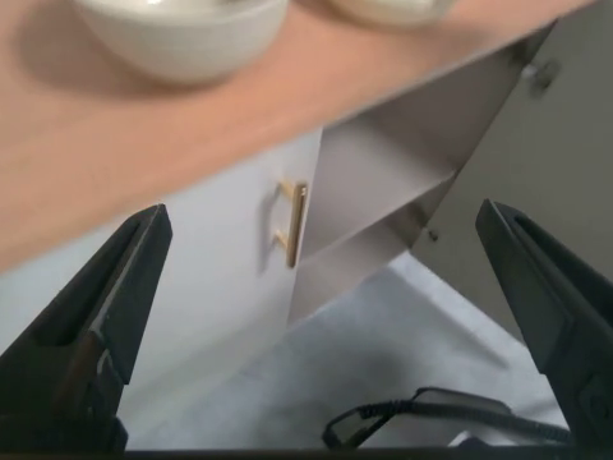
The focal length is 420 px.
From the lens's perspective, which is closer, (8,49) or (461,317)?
(8,49)

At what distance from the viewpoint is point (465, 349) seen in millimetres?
1023

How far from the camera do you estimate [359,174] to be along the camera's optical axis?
2.414 feet

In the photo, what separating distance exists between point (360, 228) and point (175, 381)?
1.220 feet

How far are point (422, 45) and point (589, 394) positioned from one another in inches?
11.80

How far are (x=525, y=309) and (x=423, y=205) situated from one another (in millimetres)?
806

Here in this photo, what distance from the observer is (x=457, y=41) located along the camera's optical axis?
1.094 feet

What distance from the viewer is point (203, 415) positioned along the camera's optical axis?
0.865 m

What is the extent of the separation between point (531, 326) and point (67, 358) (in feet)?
0.332

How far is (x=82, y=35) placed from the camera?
29.0 cm

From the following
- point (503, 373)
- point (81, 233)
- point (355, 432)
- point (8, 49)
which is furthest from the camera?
point (503, 373)

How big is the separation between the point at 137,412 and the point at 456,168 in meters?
0.674

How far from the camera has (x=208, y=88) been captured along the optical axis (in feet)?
0.875

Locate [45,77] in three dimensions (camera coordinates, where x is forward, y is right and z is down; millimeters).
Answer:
(258, -166, -97)

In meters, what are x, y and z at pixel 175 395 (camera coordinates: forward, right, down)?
(0.677, -0.218, 0.274)

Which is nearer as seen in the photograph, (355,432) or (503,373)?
(355,432)

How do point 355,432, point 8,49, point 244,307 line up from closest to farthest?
point 8,49 < point 244,307 < point 355,432

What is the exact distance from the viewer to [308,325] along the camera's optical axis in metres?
1.003

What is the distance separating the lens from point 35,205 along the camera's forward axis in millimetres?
201

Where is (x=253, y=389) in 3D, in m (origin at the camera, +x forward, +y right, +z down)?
(0.909, -0.118, 0.352)

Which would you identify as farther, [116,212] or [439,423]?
[439,423]

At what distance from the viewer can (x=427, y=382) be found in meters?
0.966

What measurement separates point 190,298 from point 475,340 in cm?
85.6
